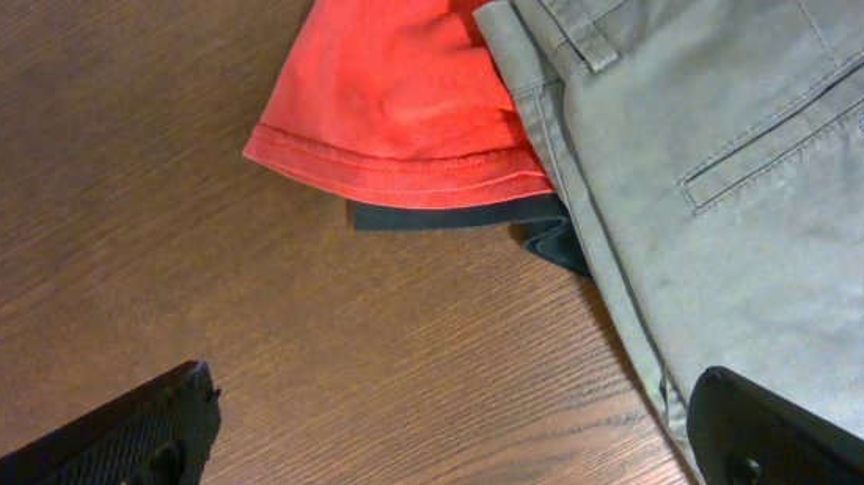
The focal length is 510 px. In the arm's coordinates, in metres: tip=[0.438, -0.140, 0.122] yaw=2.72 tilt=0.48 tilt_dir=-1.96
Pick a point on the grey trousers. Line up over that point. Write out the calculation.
Grey trousers: pixel (728, 57)
Spot straight below the gripper: (459, 298)
Error right in the picture ≈ 0.099 m
Error up in the picture ≈ 0.094 m
Picture right, in the arm's axes = (cos(yaw), sin(yaw)) = (cos(2.72), sin(2.72)) = (-0.912, 0.409)
Picture up, in the arm's axes = (-sin(yaw), cos(yaw)) = (-0.409, -0.912)
Move = error right × picture right + error up × picture up = 0.099 × (-0.912, 0.409) + 0.094 × (-0.409, -0.912) = (-0.129, -0.045) m
Target = tip + move = (0.438, -0.140) + (-0.129, -0.045) = (0.309, -0.185) m
Length of the move = √((-0.129)² + (-0.045)²) = 0.137 m
Lined up before the move (within 0.02 m)? 0.137 ≥ 0.02, so no
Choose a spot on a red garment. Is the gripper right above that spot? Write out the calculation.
Red garment: pixel (388, 127)
Spot straight below the gripper: (459, 298)
Error right in the picture ≈ -0.030 m
Error up in the picture ≈ 0.073 m
Picture right, in the arm's axes = (cos(yaw), sin(yaw)) = (cos(2.72), sin(2.72)) = (-0.912, 0.409)
Picture up, in the arm's axes = (-sin(yaw), cos(yaw)) = (-0.409, -0.912)
Move = error right × picture right + error up × picture up = -0.030 × (-0.912, 0.409) + 0.073 × (-0.409, -0.912) = (-0.002, -0.079) m
Target = tip + move = (0.438, -0.140) + (-0.002, -0.079) = (0.436, -0.219) m
Length of the move = √((-0.002)² + (-0.079)²) = 0.079 m
Lined up (within 0.02 m)? 0.079 ≥ 0.02, so no
